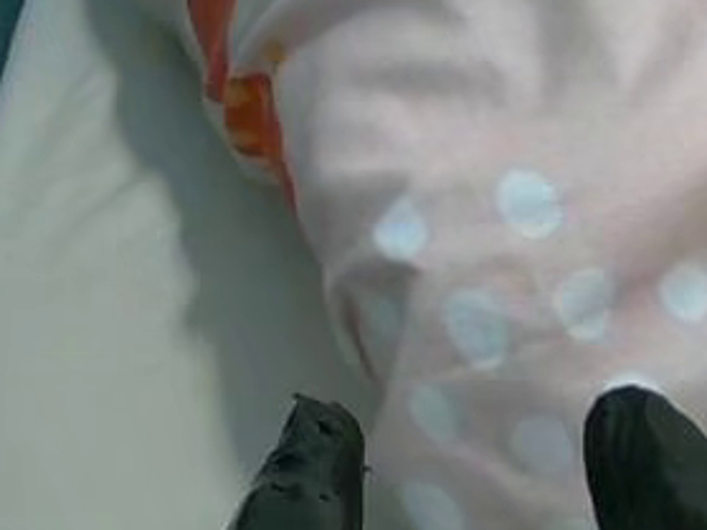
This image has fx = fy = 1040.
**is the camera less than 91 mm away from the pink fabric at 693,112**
No.

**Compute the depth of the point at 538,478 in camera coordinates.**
174 mm.

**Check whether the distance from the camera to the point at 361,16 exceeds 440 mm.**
No.

